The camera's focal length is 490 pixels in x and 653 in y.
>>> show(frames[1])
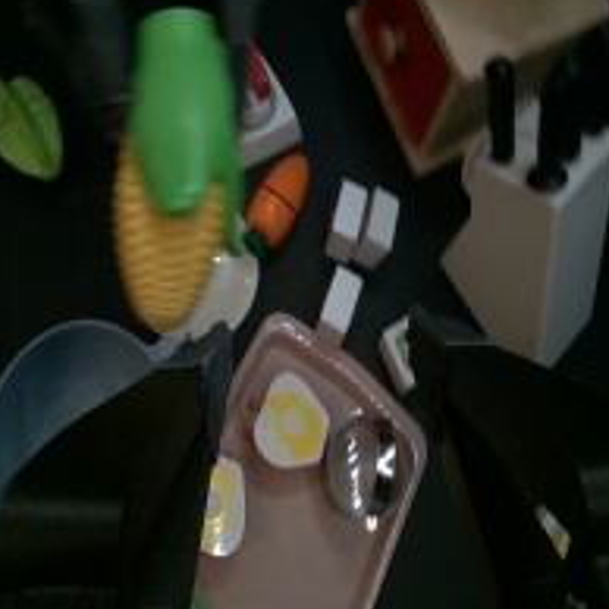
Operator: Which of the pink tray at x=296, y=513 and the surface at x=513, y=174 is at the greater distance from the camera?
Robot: the pink tray at x=296, y=513
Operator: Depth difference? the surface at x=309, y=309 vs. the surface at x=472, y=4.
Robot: 6.7 cm
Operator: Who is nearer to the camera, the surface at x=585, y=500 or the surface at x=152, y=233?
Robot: the surface at x=585, y=500
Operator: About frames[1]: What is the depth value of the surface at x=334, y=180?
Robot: 40.0 cm
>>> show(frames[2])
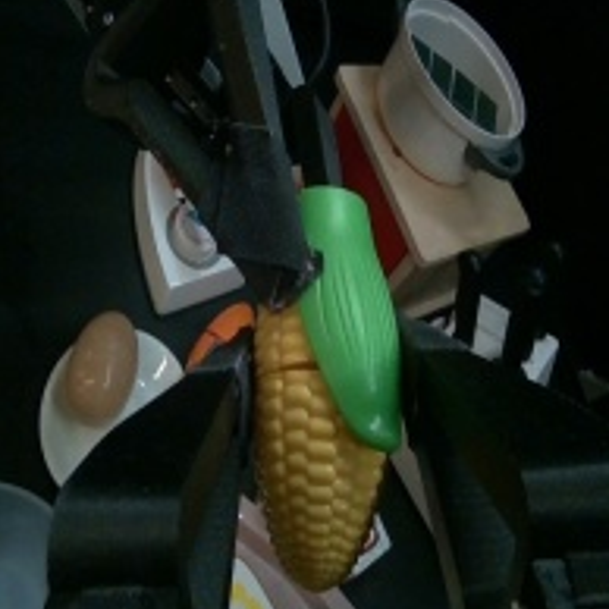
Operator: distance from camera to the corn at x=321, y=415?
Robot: 11.4 cm
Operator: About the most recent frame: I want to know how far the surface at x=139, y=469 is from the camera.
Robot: 7.8 cm
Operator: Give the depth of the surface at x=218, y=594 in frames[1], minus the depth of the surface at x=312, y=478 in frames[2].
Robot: 20.2 cm
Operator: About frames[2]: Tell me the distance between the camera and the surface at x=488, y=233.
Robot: 34.0 cm
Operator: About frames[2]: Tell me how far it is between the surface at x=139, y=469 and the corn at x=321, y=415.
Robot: 4.7 cm
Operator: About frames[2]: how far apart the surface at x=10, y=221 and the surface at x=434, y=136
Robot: 28.6 cm
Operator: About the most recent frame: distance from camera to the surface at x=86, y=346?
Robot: 29.1 cm
